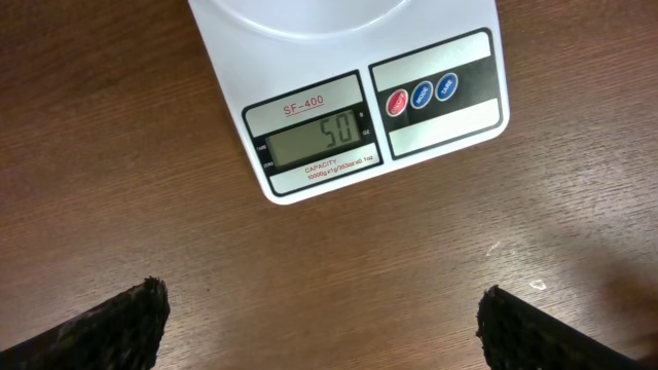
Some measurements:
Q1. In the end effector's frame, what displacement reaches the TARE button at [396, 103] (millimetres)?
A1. 38 mm to the right, then 31 mm up, then 118 mm forward

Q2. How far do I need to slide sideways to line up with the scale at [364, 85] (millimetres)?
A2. 20 mm to the right

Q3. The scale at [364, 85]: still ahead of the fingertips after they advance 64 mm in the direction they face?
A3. yes

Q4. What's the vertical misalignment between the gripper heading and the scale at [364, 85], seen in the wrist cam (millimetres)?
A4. 41 mm up

